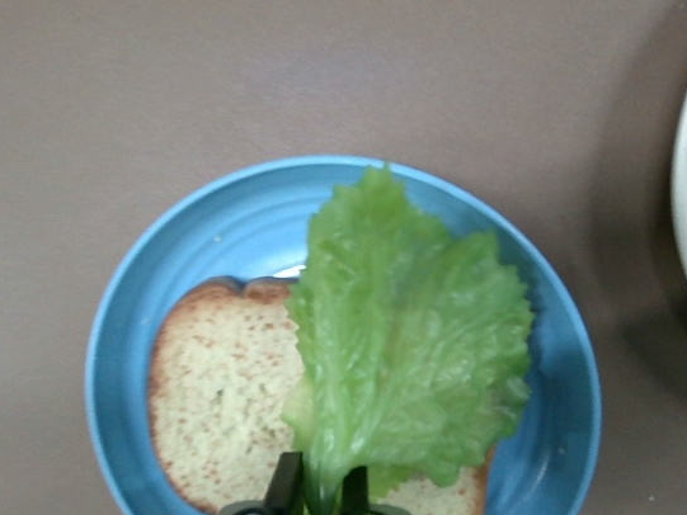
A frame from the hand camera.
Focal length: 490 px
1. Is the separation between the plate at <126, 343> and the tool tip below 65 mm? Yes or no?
no
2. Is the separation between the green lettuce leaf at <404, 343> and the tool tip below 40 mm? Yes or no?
no
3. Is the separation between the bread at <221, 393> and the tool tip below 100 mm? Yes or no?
yes
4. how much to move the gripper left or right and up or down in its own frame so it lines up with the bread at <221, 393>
left: 40 mm, up: 24 mm
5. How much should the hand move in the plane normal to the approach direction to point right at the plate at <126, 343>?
left: 85 mm, up: 40 mm
